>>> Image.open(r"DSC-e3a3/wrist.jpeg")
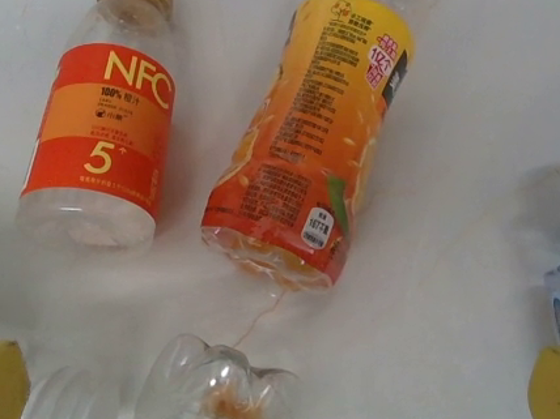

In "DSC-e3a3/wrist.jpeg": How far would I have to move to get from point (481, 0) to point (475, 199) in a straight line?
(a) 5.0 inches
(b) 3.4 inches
a
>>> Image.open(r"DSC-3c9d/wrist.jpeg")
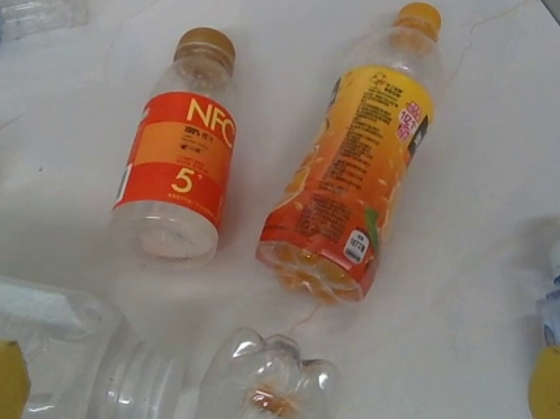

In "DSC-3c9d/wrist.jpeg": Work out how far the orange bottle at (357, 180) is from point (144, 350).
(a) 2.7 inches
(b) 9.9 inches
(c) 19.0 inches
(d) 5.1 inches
d
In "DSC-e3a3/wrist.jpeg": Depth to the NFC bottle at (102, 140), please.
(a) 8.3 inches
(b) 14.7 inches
a
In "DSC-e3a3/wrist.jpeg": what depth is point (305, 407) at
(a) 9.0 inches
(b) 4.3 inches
a
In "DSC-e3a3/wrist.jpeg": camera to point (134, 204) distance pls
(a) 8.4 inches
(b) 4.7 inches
a
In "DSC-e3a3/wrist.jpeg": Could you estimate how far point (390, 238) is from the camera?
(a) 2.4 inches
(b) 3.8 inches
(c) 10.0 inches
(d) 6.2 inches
c
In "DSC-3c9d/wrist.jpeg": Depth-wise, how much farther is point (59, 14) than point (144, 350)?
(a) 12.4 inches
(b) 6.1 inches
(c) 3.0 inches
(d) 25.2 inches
b
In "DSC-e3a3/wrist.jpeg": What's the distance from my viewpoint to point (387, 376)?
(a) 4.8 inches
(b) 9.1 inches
b
